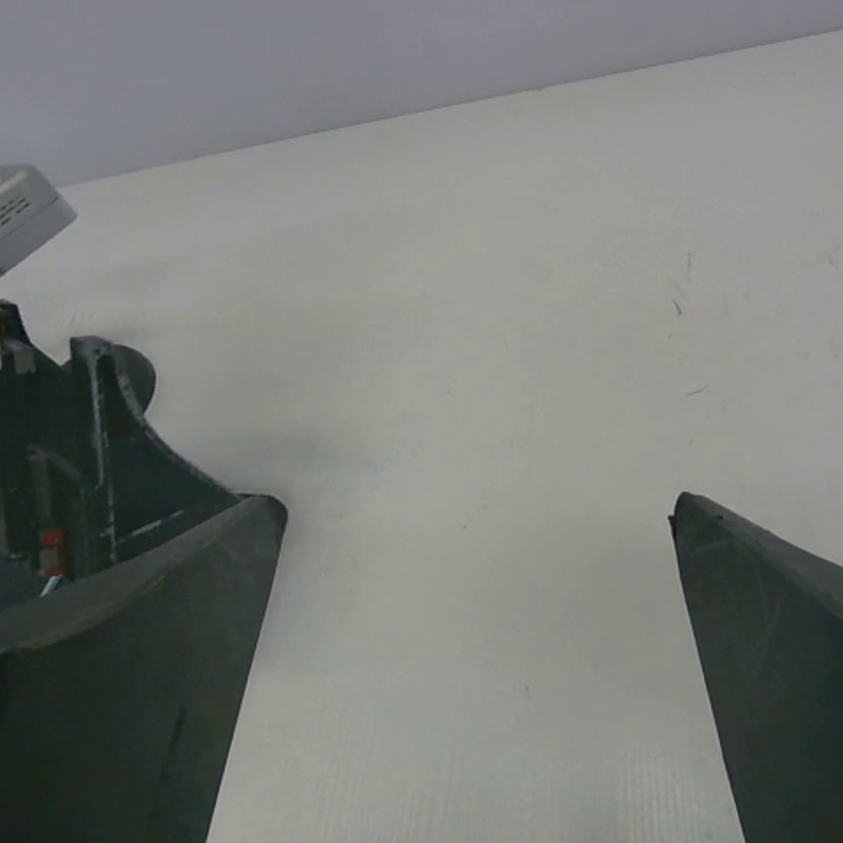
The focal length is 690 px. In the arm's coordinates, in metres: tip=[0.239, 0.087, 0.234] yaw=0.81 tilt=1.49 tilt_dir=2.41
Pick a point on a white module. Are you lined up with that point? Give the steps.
White module: at (0, 220)
Spot straight below the gripper: (605, 720)
Error right in the picture: about -0.167 m
Error up in the picture: about 0.124 m
Picture right, in the arm's axes = (cos(yaw), sin(yaw)) = (cos(0.81), sin(0.81)) = (0.689, 0.724)
Picture up, in the arm's axes = (-sin(yaw), cos(yaw)) = (-0.724, 0.689)
Move = error right * picture right + error up * picture up = -0.167 * (0.689, 0.724) + 0.124 * (-0.724, 0.689) = (-0.205, -0.035) m
Target = tip + move = (0.239, 0.087) + (-0.205, -0.035) = (0.034, 0.052) m
Length of the move = sqrt((-0.205)^2 + (-0.035)^2) = 0.208 m
Lined up (within 0.02 m)? 0.208 >= 0.02, so no
